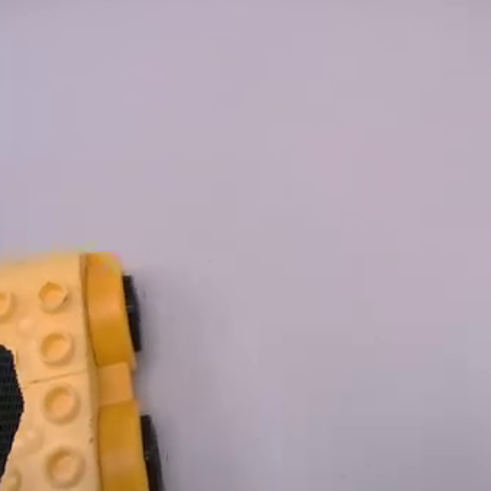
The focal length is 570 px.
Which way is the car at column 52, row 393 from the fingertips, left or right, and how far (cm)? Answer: Left by 6.4 centimetres
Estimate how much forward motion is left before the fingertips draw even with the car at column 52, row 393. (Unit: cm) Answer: 4.2 centimetres
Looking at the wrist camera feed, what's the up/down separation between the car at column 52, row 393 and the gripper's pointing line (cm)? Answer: Down by 5.1 centimetres
